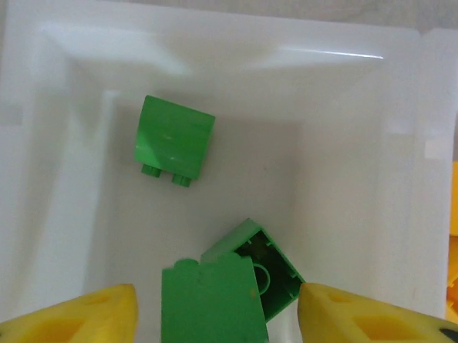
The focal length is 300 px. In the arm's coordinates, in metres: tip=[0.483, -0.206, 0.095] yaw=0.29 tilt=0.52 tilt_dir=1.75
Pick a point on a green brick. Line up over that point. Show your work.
Green brick: pixel (213, 316)
Spot straight below the gripper: (217, 300)
Gap right in the picture ≈ -0.002 m
Gap up in the picture ≈ 0.001 m
Picture right, in the arm's axes = (cos(yaw), sin(yaw)) = (cos(0.29), sin(0.29)) = (0.958, 0.286)
Picture up, in the arm's axes = (-sin(yaw), cos(yaw)) = (-0.286, 0.958)
Move = gap right * picture right + gap up * picture up = -0.002 * (0.958, 0.286) + 0.001 * (-0.286, 0.958) = (-0.002, 0.000) m
Target = tip + move = (0.483, -0.206) + (-0.002, 0.000) = (0.481, -0.206) m
Length of the move = sqrt((-0.002)^2 + 0.000^2) = 0.002 m
Lined up already (within 0.02 m)? 0.002 < 0.02, so yes
